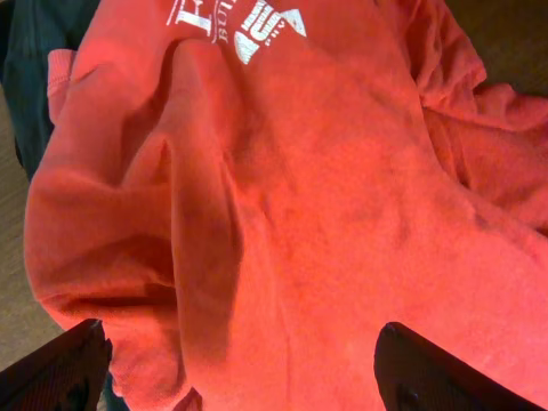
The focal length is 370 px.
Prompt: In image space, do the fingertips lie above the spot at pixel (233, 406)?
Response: Yes.

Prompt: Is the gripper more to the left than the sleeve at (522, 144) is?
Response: Yes.

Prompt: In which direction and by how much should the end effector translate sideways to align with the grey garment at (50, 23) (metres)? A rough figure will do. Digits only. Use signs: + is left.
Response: 0.11

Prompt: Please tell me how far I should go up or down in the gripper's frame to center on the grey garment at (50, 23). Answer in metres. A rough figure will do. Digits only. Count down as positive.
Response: -0.08

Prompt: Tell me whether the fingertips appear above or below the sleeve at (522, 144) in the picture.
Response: Below.

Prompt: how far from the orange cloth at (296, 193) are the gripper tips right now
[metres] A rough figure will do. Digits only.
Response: 0.09

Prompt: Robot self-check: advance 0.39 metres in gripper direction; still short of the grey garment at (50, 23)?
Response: No.

